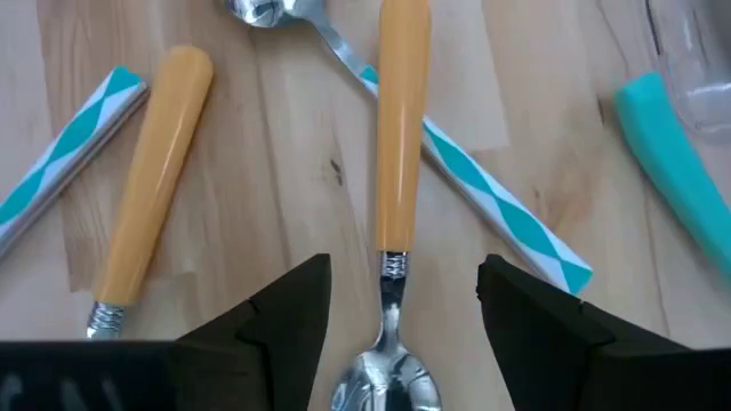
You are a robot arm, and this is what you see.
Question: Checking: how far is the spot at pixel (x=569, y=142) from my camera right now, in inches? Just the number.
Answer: 6.2

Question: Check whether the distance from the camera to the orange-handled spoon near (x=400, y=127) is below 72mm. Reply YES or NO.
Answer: NO

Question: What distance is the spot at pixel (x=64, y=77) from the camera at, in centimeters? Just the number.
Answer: 13.9

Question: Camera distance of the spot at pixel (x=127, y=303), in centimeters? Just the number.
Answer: 12.8

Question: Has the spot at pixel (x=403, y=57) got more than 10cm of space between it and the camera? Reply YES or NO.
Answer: YES

